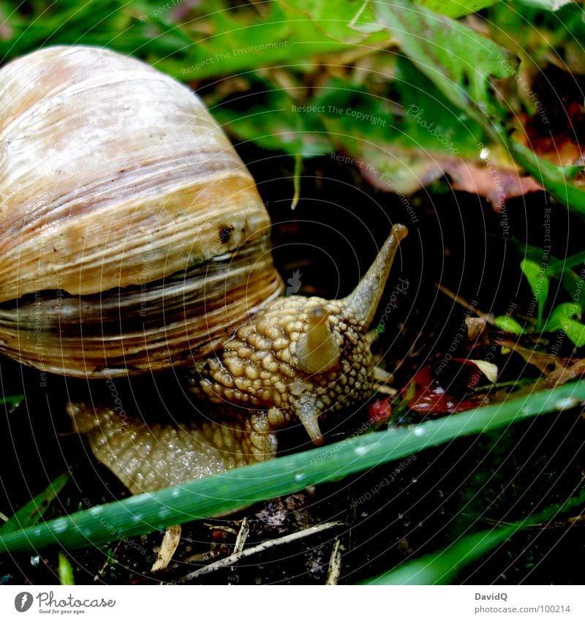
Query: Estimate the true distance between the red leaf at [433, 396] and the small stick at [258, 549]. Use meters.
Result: approx 0.029 m
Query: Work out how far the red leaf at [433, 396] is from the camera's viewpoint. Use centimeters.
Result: Estimated at 9.3 cm.
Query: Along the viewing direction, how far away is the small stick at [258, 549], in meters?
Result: The small stick at [258, 549] sits about 0.087 m away.
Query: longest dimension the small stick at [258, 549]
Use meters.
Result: It measures roughly 0.022 m.
